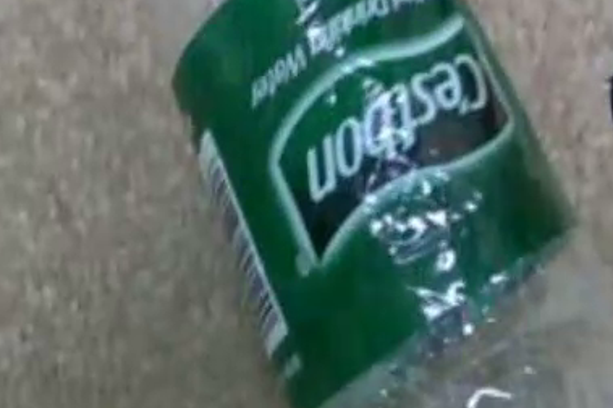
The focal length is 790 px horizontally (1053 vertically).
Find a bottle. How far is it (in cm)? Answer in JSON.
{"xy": [469, 386], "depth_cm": 11.9}
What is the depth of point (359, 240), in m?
0.125
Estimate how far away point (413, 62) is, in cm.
13.2
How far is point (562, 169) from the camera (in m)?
0.195
